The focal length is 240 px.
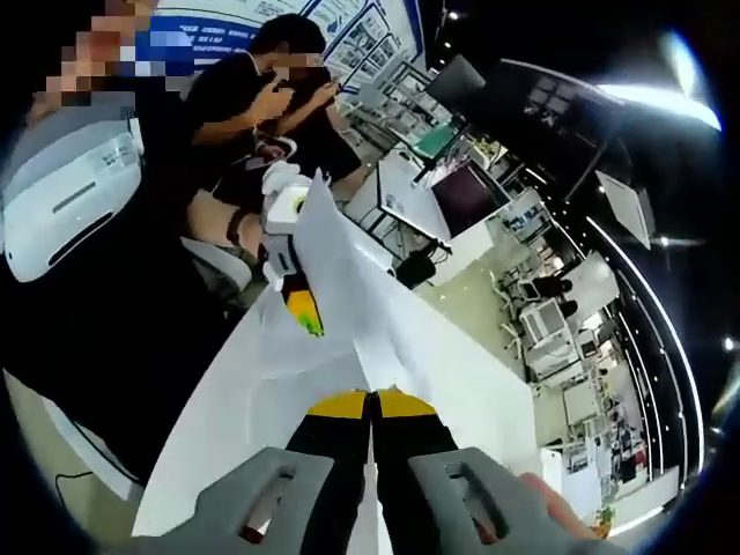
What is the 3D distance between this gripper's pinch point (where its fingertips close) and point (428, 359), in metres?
0.513

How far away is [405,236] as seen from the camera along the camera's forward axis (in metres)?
2.346

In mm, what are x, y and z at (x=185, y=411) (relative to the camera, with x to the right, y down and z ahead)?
(-259, 183, 229)

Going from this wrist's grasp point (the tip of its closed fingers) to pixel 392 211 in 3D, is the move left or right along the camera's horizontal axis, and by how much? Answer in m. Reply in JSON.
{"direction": "right", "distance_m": 0.047}

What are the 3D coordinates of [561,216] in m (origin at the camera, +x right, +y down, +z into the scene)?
(4.277, -1.434, 4.089)

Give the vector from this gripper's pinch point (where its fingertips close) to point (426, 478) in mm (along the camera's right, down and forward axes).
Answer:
(4, -1, -78)

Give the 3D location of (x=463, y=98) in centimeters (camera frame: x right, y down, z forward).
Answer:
(55.3, -109.1, 108.0)

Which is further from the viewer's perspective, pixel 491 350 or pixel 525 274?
pixel 525 274

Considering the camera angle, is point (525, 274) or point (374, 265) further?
point (525, 274)

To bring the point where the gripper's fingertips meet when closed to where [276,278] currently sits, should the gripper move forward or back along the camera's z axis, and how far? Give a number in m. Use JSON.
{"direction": "forward", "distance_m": 0.108}

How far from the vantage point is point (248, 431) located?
0.271 m

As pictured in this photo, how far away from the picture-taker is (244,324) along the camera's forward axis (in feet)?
1.204

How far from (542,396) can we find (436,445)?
15.017 feet

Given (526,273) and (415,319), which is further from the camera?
(526,273)

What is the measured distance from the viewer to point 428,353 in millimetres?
614

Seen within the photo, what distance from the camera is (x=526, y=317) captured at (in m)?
2.653

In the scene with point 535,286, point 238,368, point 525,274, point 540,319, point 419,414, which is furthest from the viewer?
point 525,274

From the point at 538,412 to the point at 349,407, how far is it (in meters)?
4.112

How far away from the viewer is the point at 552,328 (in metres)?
2.361

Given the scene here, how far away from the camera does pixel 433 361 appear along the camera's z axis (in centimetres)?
60.6

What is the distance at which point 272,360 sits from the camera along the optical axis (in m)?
0.364

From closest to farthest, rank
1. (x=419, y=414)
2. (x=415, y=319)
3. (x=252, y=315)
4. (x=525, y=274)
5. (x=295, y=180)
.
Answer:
(x=419, y=414) < (x=295, y=180) < (x=252, y=315) < (x=415, y=319) < (x=525, y=274)

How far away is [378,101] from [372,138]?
3.109 ft

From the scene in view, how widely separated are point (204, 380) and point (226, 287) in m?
0.269

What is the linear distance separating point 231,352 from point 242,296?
22.6cm

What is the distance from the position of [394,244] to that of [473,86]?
5.055ft

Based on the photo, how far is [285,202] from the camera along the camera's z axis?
9.32 inches
